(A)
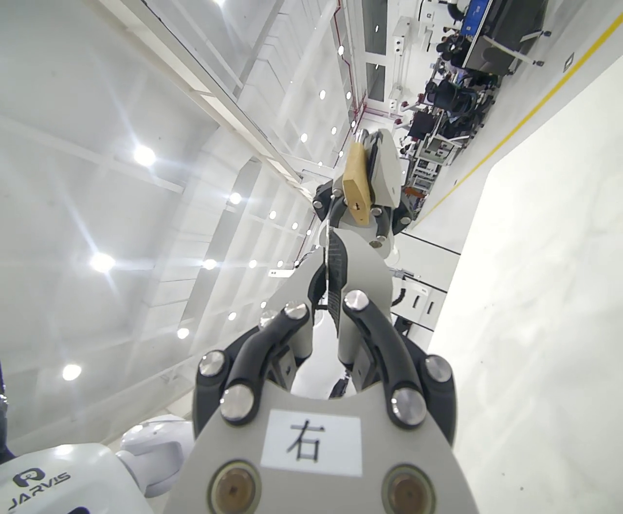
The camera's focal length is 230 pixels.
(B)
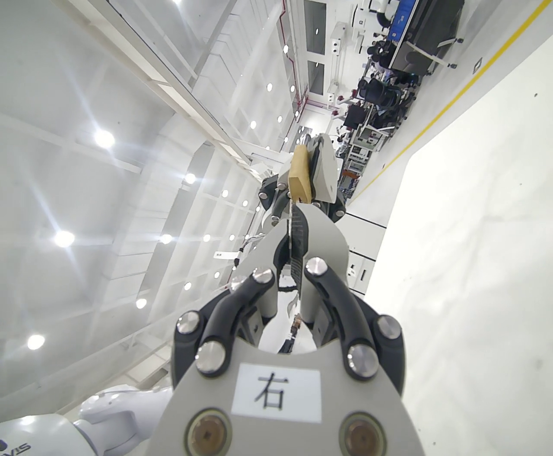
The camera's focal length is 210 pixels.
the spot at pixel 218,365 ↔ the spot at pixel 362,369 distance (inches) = 1.8
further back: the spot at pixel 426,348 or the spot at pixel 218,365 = spot at pixel 426,348
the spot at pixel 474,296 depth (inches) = 9.4
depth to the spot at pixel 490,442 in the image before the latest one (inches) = 9.8
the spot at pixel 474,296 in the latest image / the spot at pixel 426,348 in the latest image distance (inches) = 4.3
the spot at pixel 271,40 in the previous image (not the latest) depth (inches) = 160.1
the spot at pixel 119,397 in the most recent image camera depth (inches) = 15.9
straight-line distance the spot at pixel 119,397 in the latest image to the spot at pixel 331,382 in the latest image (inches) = 24.1
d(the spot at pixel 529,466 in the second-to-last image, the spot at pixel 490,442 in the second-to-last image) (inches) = 2.6
